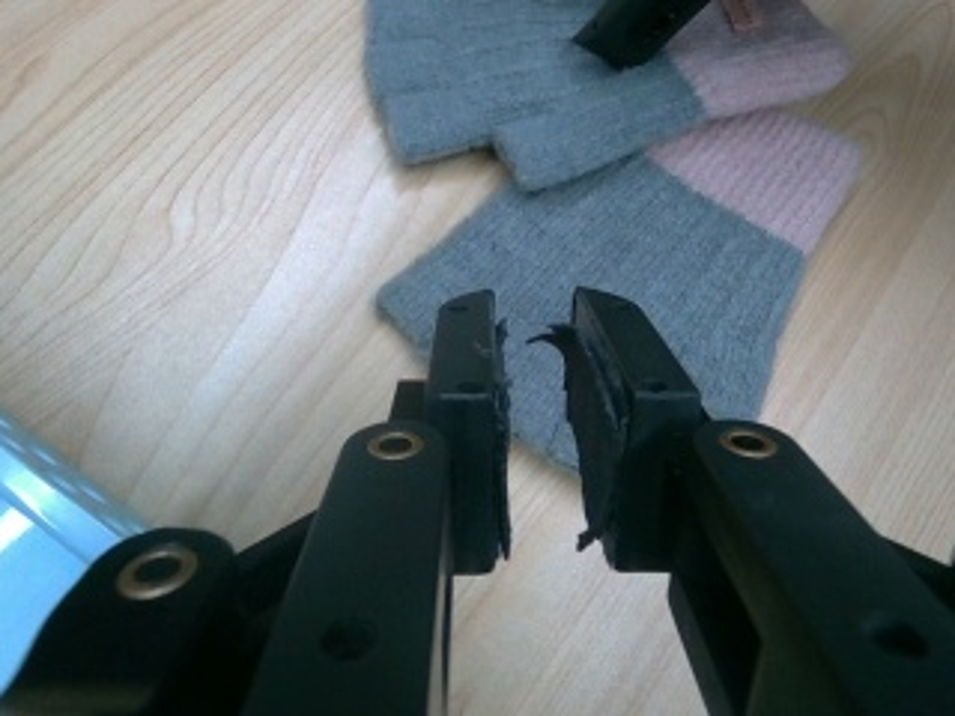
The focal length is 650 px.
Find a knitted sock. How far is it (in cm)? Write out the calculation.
Location: (481, 76)
Edges: (377, 95), (807, 95)
Size in pixels = 807 - 377 = 430 px
Physical size: about 15.9 cm
Depth = focal length * physical size / size in pixels = 650 * 15.9 / 430 = 24.0 cm
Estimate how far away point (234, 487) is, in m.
0.178
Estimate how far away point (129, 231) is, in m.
0.197
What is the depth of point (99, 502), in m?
0.151
